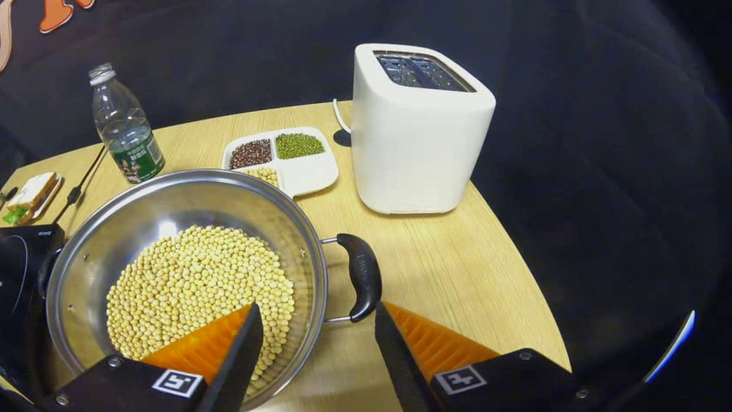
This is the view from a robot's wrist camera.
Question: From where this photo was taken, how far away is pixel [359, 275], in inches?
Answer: 7.2 inches

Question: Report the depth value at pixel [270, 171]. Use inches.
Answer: 13.8 inches

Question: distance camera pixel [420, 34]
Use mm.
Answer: 536 millimeters

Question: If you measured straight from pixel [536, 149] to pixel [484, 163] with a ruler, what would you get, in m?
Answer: 0.164 meters

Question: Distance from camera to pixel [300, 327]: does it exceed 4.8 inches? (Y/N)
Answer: Y

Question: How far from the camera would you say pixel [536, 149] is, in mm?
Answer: 590 millimeters

